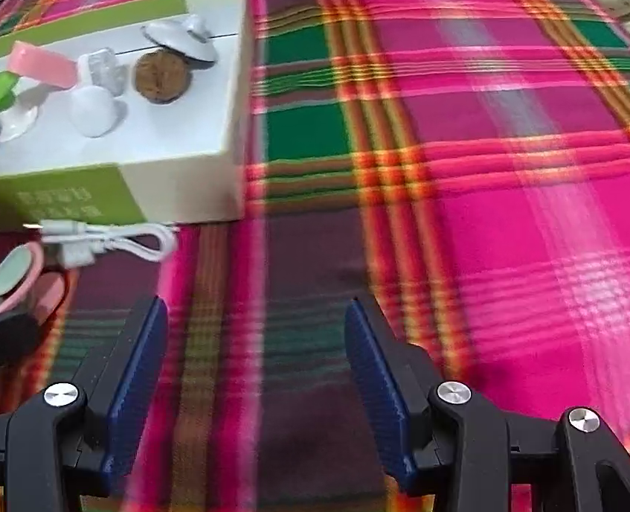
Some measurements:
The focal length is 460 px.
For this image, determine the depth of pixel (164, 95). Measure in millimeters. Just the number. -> 205
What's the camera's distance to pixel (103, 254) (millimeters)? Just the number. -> 166
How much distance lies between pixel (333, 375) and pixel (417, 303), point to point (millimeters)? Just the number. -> 36
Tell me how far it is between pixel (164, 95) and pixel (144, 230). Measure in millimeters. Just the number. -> 81
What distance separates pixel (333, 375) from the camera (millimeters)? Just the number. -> 136
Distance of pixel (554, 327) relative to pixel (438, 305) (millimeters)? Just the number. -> 42
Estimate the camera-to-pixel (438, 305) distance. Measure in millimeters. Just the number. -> 147
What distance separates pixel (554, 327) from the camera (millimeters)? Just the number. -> 137
